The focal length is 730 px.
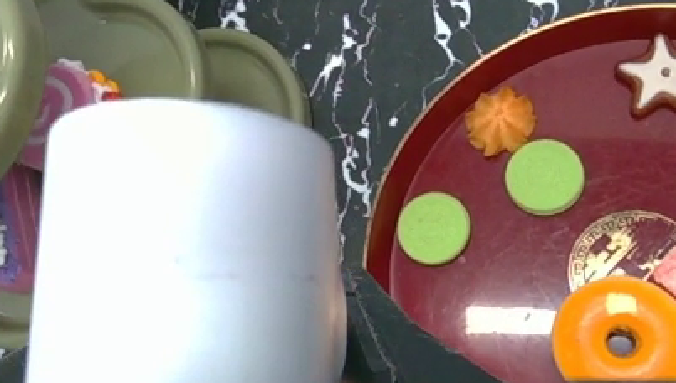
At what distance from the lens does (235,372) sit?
79 mm

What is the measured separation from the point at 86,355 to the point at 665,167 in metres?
0.408

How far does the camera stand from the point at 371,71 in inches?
19.91

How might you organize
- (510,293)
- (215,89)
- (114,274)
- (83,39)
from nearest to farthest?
(114,274), (83,39), (510,293), (215,89)

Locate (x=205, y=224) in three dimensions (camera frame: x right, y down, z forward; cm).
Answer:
(-1.5, 0.4, 8.2)

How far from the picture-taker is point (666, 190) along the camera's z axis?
0.421 metres

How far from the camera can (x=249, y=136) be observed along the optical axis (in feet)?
0.285

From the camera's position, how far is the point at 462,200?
45.7 centimetres

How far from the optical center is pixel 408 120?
48.7 cm

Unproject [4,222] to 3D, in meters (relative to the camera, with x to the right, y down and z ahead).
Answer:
(-0.176, 0.016, 0.371)

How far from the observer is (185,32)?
0.389 m

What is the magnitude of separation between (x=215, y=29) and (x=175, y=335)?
1.584 ft

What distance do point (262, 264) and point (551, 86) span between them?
40.5cm

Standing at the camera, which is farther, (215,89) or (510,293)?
(215,89)

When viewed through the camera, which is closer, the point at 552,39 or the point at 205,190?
the point at 205,190

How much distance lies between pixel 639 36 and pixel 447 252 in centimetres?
17.2

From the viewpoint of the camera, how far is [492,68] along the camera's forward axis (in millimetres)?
457

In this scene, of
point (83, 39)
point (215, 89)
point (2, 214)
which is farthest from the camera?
point (215, 89)

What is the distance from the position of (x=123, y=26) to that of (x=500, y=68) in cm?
22.9

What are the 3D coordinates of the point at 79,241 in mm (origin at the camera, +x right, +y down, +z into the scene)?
(-30, 6, 82)

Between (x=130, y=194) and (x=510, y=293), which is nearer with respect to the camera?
(x=130, y=194)

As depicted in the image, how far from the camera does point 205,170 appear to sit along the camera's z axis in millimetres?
83
